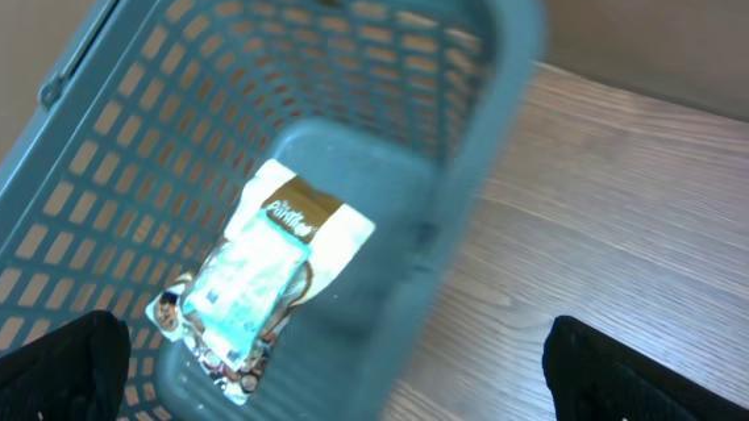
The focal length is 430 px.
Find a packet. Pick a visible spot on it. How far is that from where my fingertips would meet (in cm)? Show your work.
Where the fingertips would meet: pixel (324, 336), depth ~ 9.5 cm
Packet: pixel (296, 232), depth ~ 45.4 cm
Ahead = object depth - fingertip depth = 45.4 - 9.5 = 35.9 cm
Right of the fingertips ~ -3.3 cm
Down from the fingertips ~ 1.6 cm
Total distance = sqrt(ahead**2 + right**2 + down**2) = sqrt(35.9**2 + (-3.3)**2 + 1.6**2) = 36.1 cm
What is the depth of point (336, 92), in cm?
42.8
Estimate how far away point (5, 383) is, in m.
0.06
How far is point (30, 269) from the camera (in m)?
0.32
